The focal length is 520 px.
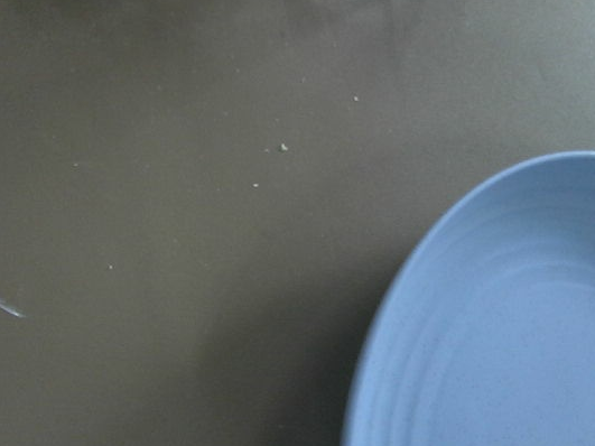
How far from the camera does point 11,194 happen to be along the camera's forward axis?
168mm

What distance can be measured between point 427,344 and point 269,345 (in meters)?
0.058

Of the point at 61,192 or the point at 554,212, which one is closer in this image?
the point at 61,192

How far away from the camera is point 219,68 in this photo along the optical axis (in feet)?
0.629

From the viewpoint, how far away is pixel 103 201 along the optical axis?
0.575 ft

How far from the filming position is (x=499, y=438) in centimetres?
19.4

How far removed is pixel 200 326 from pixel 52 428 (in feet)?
0.175

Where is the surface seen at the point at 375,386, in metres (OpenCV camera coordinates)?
(0.027, 0.056, 0.181)

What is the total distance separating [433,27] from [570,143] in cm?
8.1

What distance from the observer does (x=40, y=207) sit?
17.0cm

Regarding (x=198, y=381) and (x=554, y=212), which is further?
(x=554, y=212)

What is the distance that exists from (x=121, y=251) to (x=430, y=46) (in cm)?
14.8

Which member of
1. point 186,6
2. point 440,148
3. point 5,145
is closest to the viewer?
point 5,145

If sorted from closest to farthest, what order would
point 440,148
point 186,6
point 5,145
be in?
point 5,145 → point 186,6 → point 440,148

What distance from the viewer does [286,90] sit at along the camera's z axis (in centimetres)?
19.8

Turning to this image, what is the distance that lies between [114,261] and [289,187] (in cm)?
6.6

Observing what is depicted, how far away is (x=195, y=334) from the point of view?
17.7 cm

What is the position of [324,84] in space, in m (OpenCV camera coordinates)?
(0.010, -0.054, 0.202)

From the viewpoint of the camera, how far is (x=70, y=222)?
17.2cm

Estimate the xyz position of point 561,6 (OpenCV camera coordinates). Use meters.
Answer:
(0.124, -0.102, 0.240)

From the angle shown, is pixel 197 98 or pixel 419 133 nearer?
pixel 197 98

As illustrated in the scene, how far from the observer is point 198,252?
0.595ft

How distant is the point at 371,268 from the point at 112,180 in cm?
9.8
